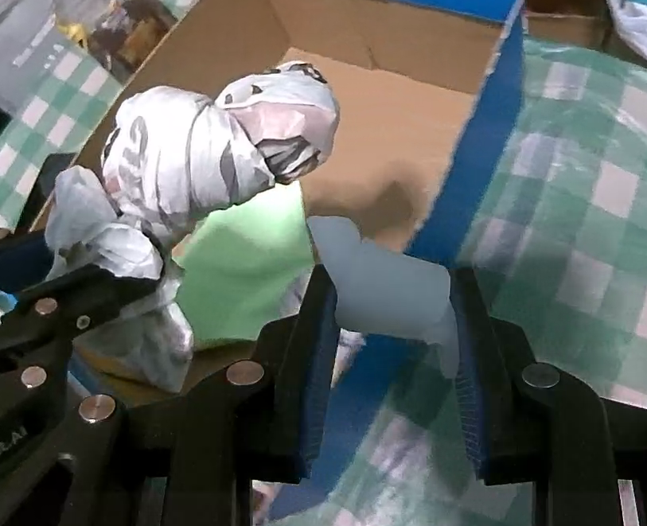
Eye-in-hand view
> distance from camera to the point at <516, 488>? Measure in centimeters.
25.2
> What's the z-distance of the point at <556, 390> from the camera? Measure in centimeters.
7.2
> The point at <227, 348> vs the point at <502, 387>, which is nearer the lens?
point at <502, 387>
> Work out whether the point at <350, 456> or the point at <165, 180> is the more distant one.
point at <350, 456>
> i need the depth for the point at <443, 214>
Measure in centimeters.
22.7
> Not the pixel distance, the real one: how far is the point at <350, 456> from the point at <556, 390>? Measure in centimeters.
22.7
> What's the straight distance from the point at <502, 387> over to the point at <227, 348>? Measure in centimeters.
27.6
